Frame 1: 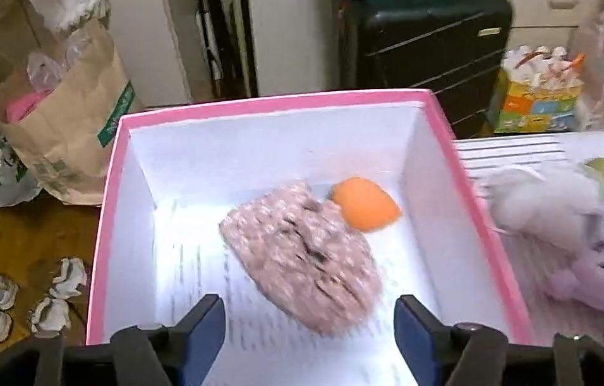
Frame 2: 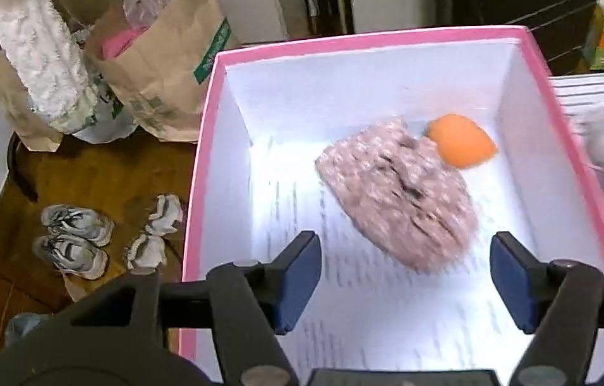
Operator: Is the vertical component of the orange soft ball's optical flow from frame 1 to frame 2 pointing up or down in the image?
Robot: Up
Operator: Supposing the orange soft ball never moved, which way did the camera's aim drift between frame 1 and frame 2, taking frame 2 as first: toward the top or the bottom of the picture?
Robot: The top
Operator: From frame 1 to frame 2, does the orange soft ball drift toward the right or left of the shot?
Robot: Right
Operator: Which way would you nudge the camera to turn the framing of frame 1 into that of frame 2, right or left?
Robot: Left
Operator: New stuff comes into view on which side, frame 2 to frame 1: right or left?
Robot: Right
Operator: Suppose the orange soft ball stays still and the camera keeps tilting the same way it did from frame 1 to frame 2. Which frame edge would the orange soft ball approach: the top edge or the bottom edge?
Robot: The top edge
